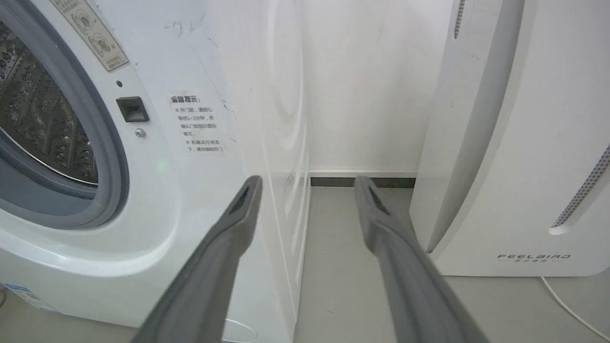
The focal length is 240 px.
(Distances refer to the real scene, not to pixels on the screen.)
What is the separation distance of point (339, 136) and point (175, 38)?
61.7 centimetres

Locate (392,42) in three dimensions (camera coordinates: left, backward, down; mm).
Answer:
(-224, -583, -323)

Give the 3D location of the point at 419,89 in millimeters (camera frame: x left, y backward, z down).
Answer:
(-316, -635, -220)

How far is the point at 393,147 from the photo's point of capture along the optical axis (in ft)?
2.415

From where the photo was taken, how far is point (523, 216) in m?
0.398

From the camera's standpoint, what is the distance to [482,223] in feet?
1.380

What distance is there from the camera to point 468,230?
17.21 inches

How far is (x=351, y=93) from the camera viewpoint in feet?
2.165

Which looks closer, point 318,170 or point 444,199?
point 444,199

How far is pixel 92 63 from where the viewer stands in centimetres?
18.3

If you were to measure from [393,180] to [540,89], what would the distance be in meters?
0.534

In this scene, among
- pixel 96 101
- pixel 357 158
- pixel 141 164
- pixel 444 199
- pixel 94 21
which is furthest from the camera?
pixel 357 158

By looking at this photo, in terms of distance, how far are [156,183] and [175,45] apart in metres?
0.158

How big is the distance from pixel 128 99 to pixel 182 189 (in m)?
0.089

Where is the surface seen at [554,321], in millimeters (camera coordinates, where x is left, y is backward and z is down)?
(-518, -447, 313)

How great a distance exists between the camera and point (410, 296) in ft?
0.207

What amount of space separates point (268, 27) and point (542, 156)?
42.2 centimetres

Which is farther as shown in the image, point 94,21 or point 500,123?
point 500,123

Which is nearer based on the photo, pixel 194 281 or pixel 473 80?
pixel 194 281

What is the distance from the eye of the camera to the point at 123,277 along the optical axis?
33.8cm

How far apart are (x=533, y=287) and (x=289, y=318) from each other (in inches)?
22.10

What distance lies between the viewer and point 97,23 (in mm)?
165

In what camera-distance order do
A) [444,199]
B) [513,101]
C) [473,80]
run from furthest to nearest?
[444,199]
[473,80]
[513,101]
